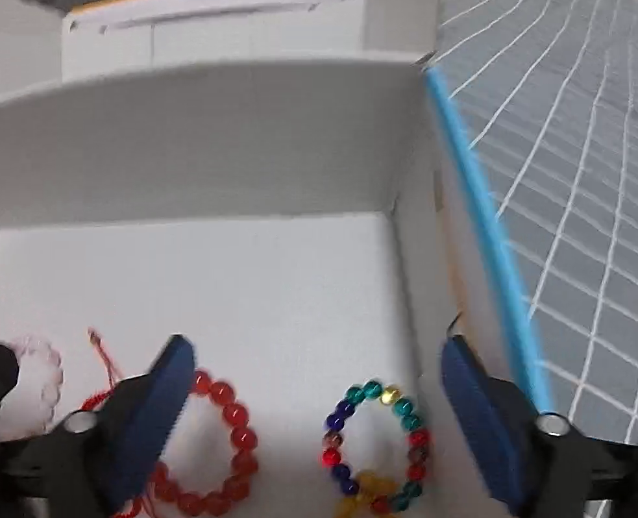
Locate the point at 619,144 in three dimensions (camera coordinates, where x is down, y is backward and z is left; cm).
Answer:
(-12.7, -34.9, -34.5)

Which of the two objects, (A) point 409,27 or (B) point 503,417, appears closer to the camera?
(B) point 503,417

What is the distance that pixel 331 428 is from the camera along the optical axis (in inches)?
7.55

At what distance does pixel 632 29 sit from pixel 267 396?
0.950 meters

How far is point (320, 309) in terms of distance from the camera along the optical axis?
230 millimetres

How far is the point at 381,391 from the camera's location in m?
0.202

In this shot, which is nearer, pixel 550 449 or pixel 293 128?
pixel 550 449

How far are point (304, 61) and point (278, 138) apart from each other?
50mm

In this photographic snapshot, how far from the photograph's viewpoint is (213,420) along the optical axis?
0.194 meters

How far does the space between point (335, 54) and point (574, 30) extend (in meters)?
0.668

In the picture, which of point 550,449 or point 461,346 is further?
point 461,346

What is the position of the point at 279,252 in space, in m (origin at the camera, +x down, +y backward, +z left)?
(-0.004, -0.250, 0.025)

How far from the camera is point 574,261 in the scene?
0.825 ft

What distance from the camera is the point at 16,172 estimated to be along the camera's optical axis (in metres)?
0.206

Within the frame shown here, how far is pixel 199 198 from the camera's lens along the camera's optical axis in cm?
24.5

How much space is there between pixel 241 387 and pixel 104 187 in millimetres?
151

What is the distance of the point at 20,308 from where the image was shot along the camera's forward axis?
8.78 inches

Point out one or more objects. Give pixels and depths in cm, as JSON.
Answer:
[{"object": "grey grid-pattern cover", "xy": [637, 143], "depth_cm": 35.6}]
